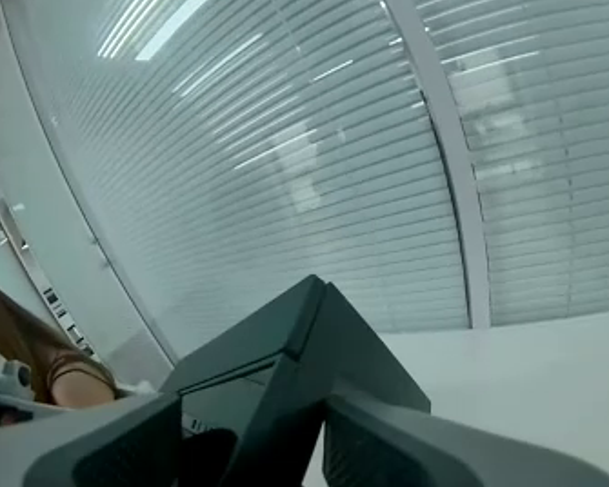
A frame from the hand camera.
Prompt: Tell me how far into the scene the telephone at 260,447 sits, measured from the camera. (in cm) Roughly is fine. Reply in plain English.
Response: The telephone at 260,447 is at a depth of 8 centimetres.

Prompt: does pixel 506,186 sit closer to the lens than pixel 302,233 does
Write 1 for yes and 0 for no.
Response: 1

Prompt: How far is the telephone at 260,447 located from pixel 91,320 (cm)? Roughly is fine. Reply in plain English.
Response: The telephone at 260,447 and pixel 91,320 are 165 centimetres apart.

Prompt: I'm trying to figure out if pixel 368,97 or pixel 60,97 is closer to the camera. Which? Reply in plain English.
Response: Pixel 368,97 and pixel 60,97 differ in depth, and the closer of them is pixel 368,97.

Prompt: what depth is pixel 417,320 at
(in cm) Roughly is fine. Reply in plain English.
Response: Pixel 417,320 sits 53 centimetres from the camera.

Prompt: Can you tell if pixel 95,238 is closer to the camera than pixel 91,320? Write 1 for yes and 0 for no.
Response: 1

